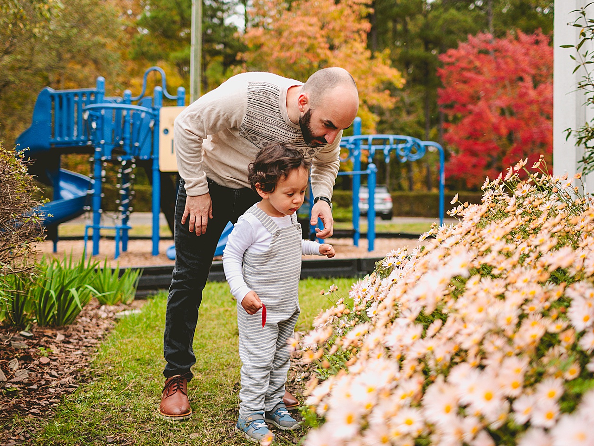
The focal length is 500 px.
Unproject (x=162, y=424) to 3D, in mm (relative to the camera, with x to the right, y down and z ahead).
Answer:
(-593, 891, 2194)

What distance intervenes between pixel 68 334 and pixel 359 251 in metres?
5.15

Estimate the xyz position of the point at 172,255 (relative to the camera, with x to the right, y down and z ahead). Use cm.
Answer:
(-166, 44, 659)

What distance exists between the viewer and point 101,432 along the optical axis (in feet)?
6.86

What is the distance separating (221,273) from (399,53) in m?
20.2

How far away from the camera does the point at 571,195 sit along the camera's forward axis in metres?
2.76

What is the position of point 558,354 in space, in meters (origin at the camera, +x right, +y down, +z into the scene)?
(0.51, 0.25, 0.98)

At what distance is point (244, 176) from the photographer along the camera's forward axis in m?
2.31

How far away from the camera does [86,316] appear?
3907 millimetres

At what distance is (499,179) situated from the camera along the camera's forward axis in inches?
86.5

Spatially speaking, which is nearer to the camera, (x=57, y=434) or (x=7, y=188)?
(x=57, y=434)

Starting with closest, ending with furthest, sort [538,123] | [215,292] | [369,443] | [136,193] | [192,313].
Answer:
[369,443], [192,313], [215,292], [538,123], [136,193]

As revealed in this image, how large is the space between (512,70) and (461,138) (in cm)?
253

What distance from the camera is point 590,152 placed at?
11.1 ft

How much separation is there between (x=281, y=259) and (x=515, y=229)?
0.93m

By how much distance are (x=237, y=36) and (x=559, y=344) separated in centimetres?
1702

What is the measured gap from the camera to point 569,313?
39.9 inches

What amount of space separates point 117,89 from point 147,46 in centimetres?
361

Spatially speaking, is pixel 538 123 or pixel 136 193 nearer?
pixel 538 123

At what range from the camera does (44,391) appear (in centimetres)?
249

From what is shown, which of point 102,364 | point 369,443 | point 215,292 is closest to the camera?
point 369,443

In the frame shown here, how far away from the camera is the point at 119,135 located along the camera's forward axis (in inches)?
261
